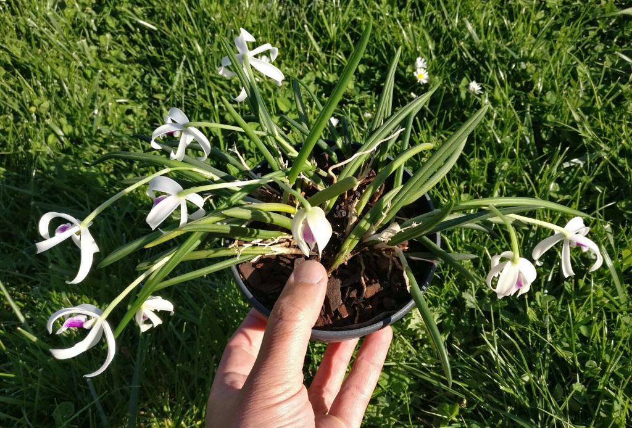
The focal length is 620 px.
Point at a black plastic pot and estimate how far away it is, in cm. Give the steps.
Location: (369, 328)
Opposite edges: (265, 315), (433, 264)
Span in the image = sqrt((433 - 265)^2 + (315 - 264)^2) = 176 px
Actual span ≈ 10.4 cm
Distance from the camera = focal length * actual span / span in the image = 620 * 10.4 / 176 = 36.6 cm
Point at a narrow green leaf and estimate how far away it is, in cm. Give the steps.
Location: (331, 105)
Opposite edges: (290, 184), (372, 20)
Span in the image = sqrt((372 - 290)^2 + (184 - 20)^2) = 183 px
Actual span ≈ 9.4 cm
Distance from the camera = focal length * actual span / span in the image = 620 * 9.4 / 183 = 31.8 cm
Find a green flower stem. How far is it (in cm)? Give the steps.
Location: (134, 187)
Opposite edges: (79, 224), (196, 168)
Span in the image = sqrt((196 - 79)^2 + (224 - 168)^2) = 130 px
Actual span ≈ 6.5 cm
Distance from the camera = focal length * actual span / span in the image = 620 * 6.5 / 130 = 31.0 cm
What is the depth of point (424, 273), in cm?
37.6
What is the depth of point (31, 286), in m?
0.528
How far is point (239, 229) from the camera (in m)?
0.344
